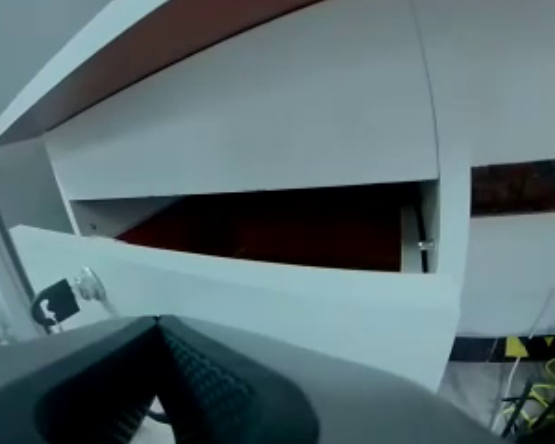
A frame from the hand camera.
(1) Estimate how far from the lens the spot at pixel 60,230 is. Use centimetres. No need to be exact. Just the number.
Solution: 45
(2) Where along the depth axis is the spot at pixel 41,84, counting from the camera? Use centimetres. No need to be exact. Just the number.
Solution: 9
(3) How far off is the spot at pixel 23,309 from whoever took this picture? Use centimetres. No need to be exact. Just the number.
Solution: 38
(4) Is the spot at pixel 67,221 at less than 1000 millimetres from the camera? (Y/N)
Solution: Y
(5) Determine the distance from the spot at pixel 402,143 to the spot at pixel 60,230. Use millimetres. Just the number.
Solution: 596
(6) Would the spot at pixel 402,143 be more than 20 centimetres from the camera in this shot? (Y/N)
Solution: N
